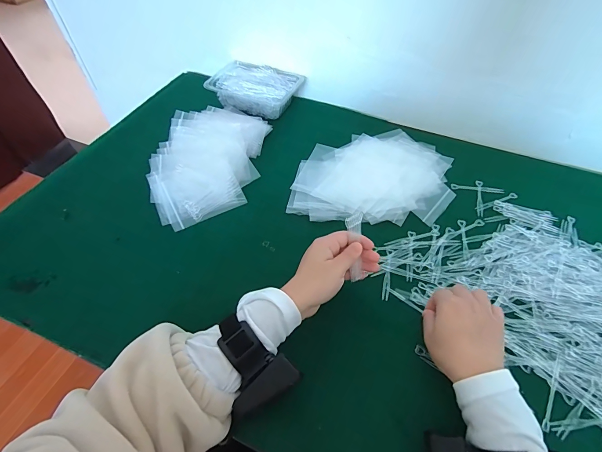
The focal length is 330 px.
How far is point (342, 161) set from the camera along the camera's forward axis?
572 mm

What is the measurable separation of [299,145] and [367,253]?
0.290 m

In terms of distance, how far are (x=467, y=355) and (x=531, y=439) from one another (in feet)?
0.247

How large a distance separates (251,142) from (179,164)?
0.133 meters

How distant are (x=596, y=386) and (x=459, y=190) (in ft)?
1.019

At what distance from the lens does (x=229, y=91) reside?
65.2 cm

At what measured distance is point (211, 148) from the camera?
21.68 inches

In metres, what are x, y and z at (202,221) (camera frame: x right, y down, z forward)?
(-0.153, -0.006, 0.506)

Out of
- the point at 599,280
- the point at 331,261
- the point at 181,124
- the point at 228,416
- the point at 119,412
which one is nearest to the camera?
the point at 119,412

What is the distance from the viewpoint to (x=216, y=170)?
53.8cm

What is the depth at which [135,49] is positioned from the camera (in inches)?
36.49

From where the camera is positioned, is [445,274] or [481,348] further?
[445,274]

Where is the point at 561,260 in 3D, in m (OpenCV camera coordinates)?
(0.359, 0.047, 0.447)

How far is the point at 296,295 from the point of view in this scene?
1.166 feet

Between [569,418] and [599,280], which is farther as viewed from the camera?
[599,280]

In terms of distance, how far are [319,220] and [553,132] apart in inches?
17.63

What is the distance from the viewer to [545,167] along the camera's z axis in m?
0.601

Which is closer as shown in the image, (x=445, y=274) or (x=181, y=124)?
(x=445, y=274)

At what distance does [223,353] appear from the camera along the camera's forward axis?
32.4cm

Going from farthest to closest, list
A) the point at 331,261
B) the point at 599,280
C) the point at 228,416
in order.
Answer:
1. the point at 599,280
2. the point at 331,261
3. the point at 228,416

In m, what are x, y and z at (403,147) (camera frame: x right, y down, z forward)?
(0.187, -0.143, 0.595)

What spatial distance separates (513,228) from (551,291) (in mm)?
108

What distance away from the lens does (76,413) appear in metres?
0.278
